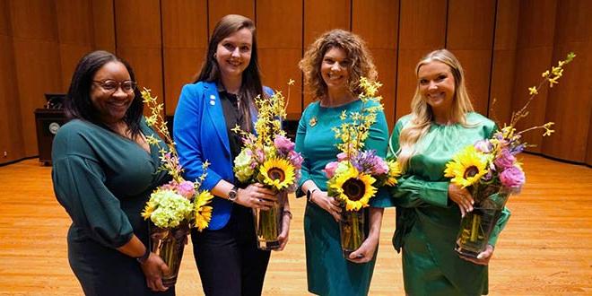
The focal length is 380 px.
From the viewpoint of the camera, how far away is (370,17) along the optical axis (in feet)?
27.6

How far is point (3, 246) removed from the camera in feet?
11.0

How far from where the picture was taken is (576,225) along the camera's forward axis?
393 cm

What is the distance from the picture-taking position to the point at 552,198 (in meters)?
4.82

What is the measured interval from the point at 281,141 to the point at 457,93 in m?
0.75

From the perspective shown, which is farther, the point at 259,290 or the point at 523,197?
the point at 523,197

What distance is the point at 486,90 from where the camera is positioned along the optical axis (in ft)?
28.7

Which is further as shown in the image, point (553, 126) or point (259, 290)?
point (553, 126)

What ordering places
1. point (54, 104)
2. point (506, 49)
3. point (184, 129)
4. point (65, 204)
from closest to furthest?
point (65, 204)
point (184, 129)
point (54, 104)
point (506, 49)

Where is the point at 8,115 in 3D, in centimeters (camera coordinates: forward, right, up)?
(682, -513, 58)

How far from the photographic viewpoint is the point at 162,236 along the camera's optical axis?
1277mm

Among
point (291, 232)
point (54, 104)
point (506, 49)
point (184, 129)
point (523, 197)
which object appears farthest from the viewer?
point (506, 49)

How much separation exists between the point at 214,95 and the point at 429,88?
2.75ft

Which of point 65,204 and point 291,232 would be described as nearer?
point 65,204

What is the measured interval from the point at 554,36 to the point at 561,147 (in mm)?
2177

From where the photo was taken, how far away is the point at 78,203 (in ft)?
3.75

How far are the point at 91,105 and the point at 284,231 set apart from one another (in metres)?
0.81

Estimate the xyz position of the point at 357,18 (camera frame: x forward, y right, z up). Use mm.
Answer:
(8414, 1352, 2853)

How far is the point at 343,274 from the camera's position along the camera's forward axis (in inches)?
61.4

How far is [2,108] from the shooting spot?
663cm

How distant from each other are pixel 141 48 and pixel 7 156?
3.37 meters

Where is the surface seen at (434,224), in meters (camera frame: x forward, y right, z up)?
(1.49, 0.54, -0.30)

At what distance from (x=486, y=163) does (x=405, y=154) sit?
13.6 inches
